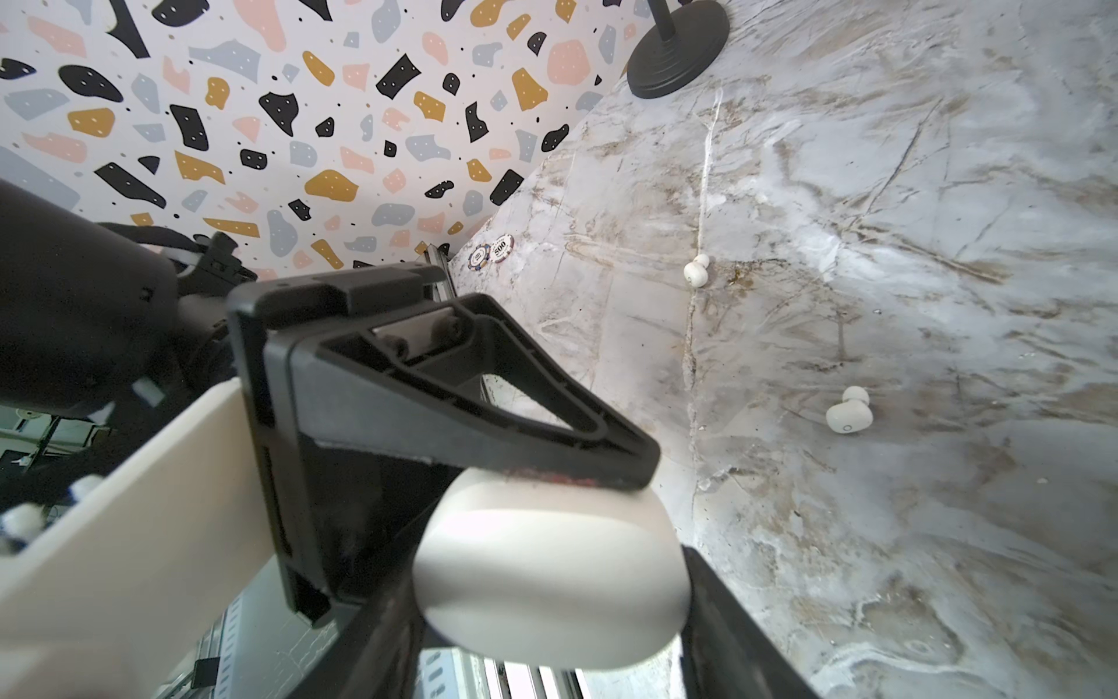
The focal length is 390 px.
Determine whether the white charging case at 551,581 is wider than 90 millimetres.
no
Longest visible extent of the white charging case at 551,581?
57 millimetres
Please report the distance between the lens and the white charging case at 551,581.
80 millimetres
